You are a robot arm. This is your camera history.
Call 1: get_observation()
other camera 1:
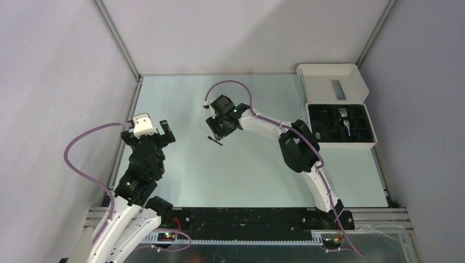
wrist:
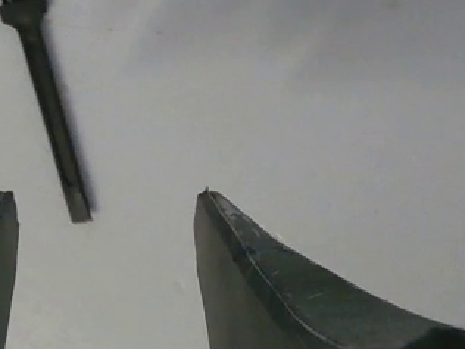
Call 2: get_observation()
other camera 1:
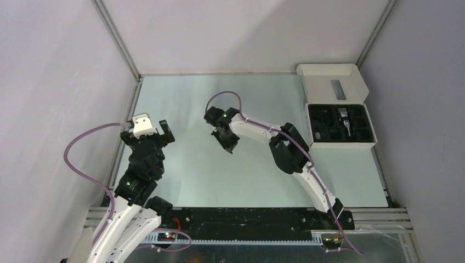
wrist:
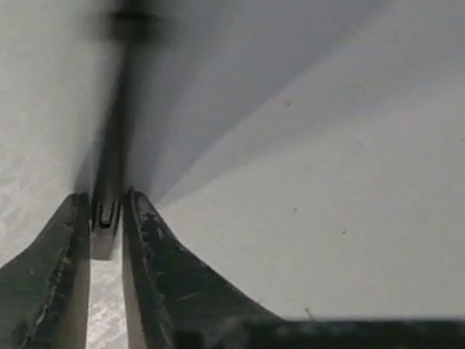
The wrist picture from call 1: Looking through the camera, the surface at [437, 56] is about 175 mm away.
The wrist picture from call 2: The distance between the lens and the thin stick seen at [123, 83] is 126 mm.
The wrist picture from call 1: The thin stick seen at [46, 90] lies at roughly 172 mm from the camera.
